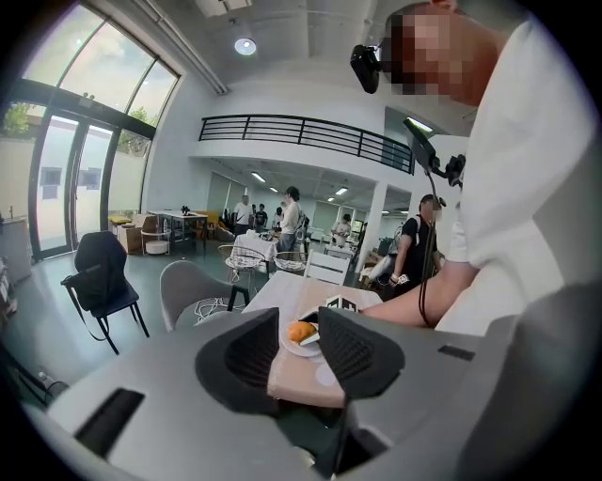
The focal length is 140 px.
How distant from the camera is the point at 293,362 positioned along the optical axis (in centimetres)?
32.8

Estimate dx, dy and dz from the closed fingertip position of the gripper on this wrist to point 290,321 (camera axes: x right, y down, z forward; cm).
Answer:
(-4.8, 26.1, 38.8)

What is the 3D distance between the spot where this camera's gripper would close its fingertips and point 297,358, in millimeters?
377

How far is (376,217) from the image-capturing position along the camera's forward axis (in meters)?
3.244

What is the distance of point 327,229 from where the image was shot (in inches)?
227.13

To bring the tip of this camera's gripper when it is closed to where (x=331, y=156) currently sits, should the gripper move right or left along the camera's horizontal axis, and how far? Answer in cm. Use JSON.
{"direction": "right", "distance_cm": 72.3}

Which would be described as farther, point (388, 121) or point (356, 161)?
point (388, 121)

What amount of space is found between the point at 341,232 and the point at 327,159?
1.848 metres

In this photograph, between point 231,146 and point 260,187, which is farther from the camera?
point 260,187

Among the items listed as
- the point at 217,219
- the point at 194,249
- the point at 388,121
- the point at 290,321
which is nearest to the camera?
the point at 290,321

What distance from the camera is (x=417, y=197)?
2.775 m

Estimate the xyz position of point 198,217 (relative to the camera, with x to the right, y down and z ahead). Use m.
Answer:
(-2.230, -0.490, 2.712)

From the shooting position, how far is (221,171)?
196.68 inches

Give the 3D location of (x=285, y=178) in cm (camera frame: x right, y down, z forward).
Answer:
(-59.1, -237.4, 526.0)

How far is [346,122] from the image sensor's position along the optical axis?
9.728 feet

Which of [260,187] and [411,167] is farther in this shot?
[260,187]

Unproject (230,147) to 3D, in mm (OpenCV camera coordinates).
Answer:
(-1837, -2428, 3142)

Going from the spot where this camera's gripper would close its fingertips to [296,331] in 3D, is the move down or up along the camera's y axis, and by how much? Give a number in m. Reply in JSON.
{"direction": "down", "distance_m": 0.226}

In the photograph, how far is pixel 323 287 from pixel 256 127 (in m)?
4.186

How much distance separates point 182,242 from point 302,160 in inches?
135.61

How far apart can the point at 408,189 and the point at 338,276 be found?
344.9 cm

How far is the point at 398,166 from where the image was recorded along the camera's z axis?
3.148 metres

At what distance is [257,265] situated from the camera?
1.575m

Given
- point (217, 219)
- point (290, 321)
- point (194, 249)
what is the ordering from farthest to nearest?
point (217, 219)
point (194, 249)
point (290, 321)

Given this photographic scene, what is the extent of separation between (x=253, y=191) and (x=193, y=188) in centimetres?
234.8

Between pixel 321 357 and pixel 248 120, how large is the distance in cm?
473.4

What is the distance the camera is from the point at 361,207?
528.2cm
